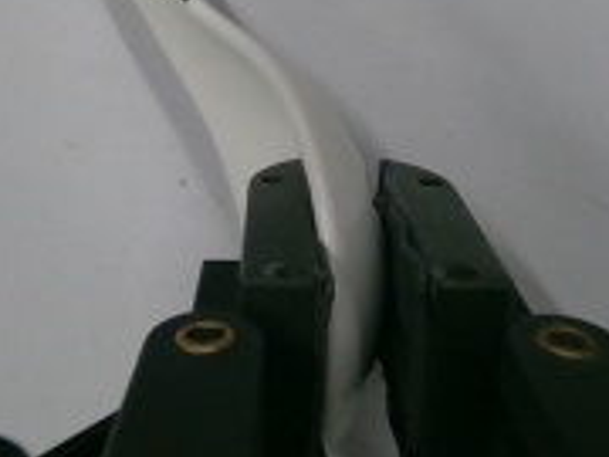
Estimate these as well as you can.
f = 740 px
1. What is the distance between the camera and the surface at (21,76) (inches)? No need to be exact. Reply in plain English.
The estimated depth of the surface at (21,76) from the camera is 5 inches.
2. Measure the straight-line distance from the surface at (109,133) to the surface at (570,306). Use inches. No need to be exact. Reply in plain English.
distance from the surface at (109,133) to the surface at (570,306) is roughly 3 inches
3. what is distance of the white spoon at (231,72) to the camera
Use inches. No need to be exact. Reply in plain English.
The camera is separated from the white spoon at (231,72) by 4 inches.
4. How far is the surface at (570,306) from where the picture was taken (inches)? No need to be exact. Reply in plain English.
The z-distance from the camera to the surface at (570,306) is 5 inches.
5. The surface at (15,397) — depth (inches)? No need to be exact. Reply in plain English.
The camera sees the surface at (15,397) at a depth of 5 inches.
